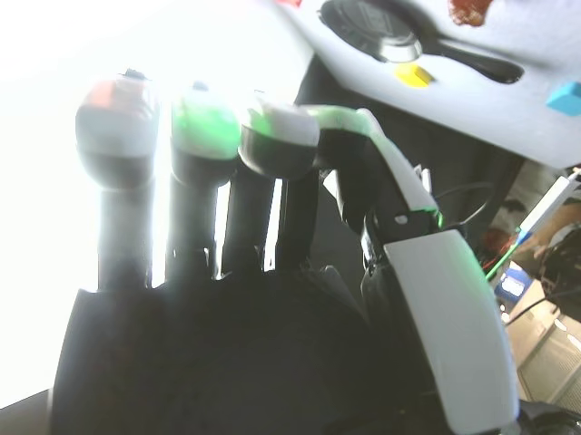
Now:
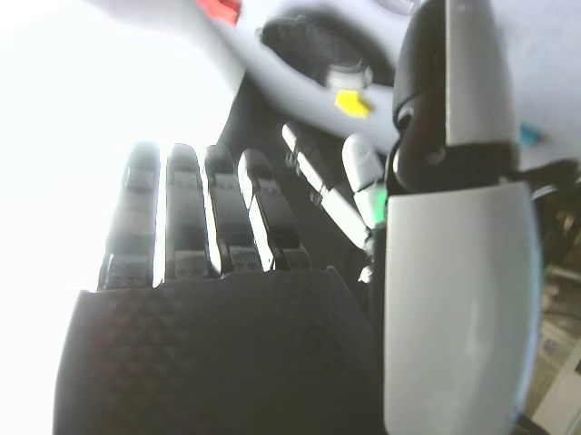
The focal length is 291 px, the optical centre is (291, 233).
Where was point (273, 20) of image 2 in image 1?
[331, 2]
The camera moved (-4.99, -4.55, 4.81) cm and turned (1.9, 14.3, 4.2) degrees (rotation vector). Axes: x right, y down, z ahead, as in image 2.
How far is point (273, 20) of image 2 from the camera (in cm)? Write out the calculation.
Same point in image 1: (331, 2)
Lens distortion: too large to triangulate
Depth ≈ 40.2 cm
